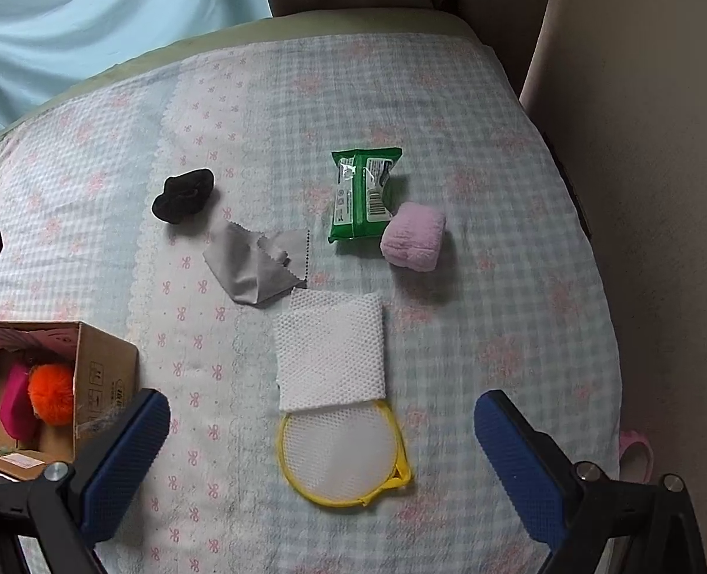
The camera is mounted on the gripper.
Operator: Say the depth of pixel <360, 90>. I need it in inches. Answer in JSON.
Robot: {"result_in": 16.2}
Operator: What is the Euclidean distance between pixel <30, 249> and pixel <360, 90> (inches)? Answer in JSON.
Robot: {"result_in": 20.7}
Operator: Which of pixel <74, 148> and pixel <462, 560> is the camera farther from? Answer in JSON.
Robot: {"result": "pixel <74, 148>"}
